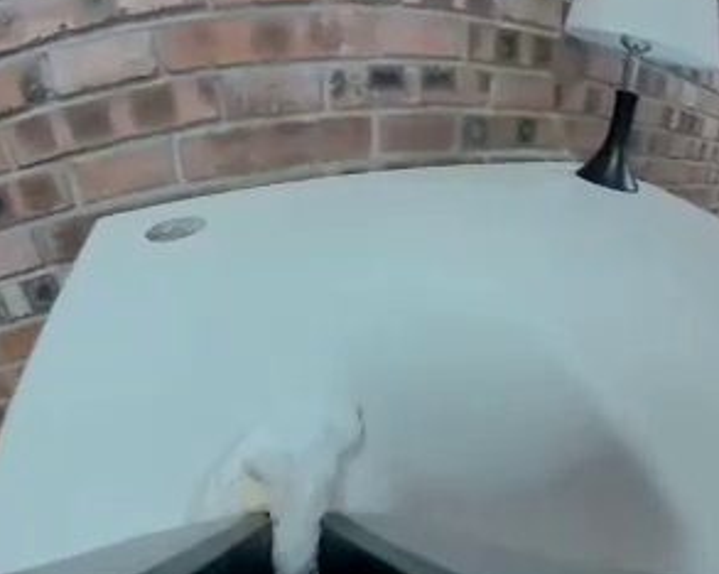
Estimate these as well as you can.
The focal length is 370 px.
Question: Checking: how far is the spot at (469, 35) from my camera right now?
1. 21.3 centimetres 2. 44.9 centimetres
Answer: 2.

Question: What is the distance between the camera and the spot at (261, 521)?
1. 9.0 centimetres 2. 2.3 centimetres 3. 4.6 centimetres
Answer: 1.

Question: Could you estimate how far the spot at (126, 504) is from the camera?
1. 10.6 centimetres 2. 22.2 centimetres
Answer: 1.

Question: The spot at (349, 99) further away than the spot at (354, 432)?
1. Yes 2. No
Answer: 1.

